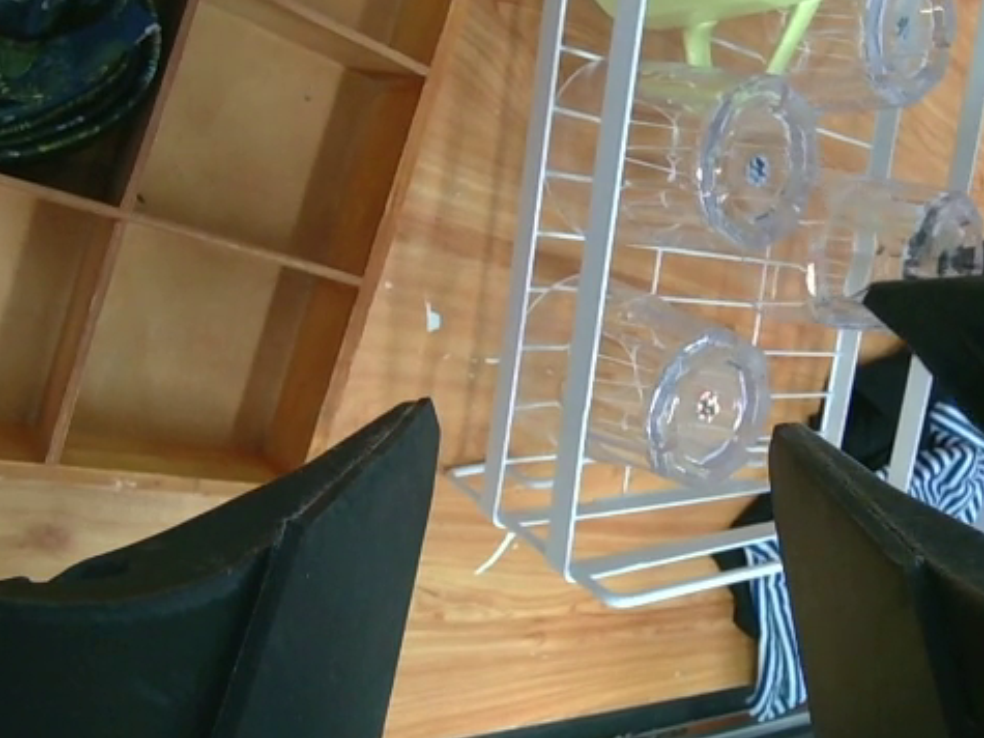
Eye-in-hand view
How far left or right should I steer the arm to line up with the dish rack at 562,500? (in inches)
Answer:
Roughly 0.7 in to the left.
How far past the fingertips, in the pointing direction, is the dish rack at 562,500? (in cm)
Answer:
7.1 cm from the fingertips.
